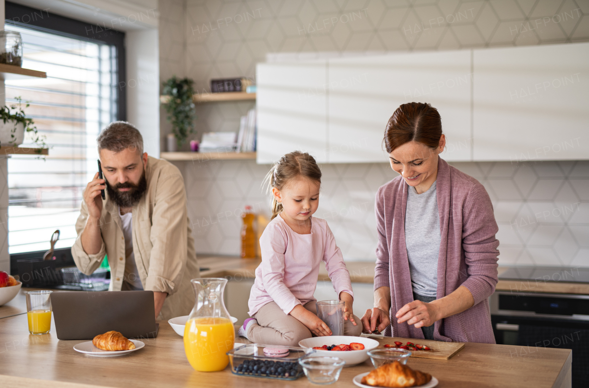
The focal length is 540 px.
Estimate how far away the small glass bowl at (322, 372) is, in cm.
118.3
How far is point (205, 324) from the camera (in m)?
1.30
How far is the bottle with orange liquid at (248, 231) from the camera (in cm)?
385.4
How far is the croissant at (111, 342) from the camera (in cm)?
146.6
